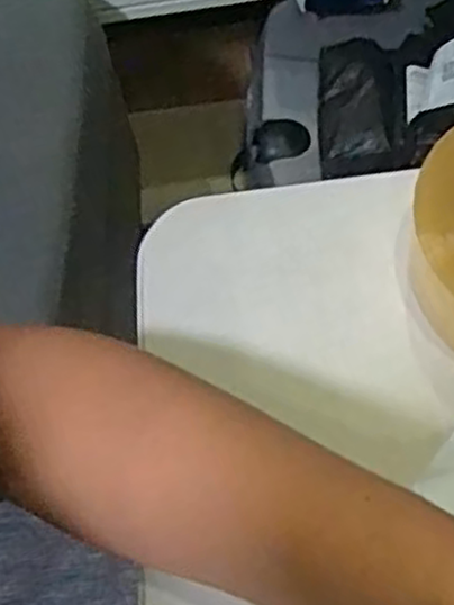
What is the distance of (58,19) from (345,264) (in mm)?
901

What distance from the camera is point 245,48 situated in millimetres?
1420

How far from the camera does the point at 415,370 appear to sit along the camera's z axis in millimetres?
378

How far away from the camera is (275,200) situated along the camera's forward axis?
1.435 ft

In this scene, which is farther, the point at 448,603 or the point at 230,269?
the point at 230,269

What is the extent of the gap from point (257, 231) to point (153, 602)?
0.18 meters

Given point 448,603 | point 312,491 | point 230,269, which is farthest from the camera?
point 230,269

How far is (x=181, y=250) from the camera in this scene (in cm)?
43.4

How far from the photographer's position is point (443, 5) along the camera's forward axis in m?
1.15

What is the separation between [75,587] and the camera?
3.582 ft

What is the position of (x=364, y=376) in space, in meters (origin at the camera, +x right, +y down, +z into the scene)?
(0.063, 0.033, 0.381)

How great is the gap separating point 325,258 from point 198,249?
6.6 centimetres

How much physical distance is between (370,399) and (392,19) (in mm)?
929

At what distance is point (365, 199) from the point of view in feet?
1.40

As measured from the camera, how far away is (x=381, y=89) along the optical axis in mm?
1139

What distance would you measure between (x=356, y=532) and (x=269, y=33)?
3.554ft

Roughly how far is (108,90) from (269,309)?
999mm

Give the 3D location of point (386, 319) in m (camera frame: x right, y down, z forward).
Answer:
(0.076, 0.008, 0.393)

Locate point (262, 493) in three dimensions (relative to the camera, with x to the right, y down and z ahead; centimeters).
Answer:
(1.2, 5.9, 26.4)

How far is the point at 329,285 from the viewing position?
0.41 metres

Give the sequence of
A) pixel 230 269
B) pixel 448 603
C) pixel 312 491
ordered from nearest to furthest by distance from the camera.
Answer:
pixel 448 603, pixel 312 491, pixel 230 269
